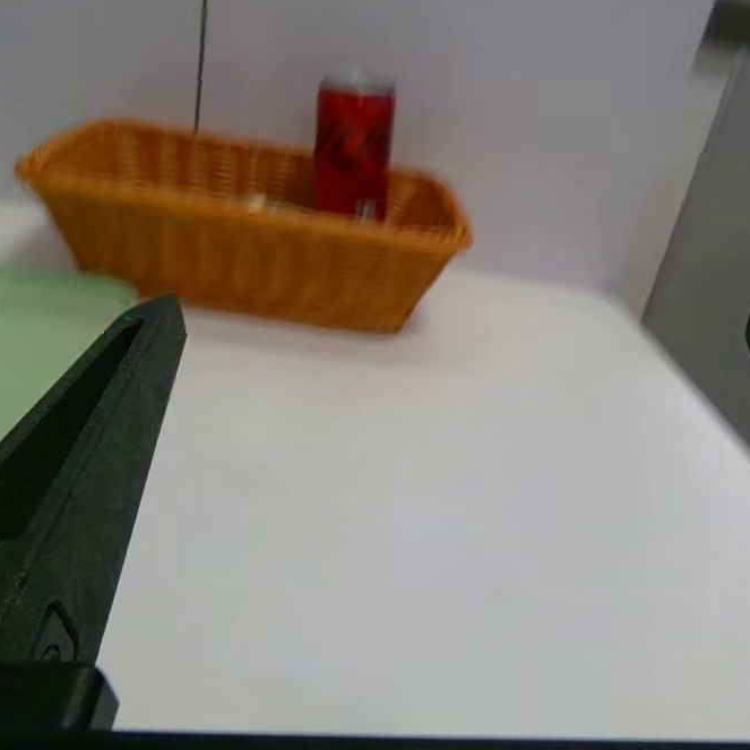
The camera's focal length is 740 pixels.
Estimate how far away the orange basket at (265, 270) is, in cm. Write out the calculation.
True span: about 25.3 cm
Edges: (35, 191), (448, 260)
Apparent span = sqrt((448 - 35)^2 + (260 - 191)^2) = 419 px
Depth = focal length * true span / apparent span = 740 * 25.3 / 419 = 44.7 cm
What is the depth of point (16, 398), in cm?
37.4
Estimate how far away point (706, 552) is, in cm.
37.1
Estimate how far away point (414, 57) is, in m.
0.59
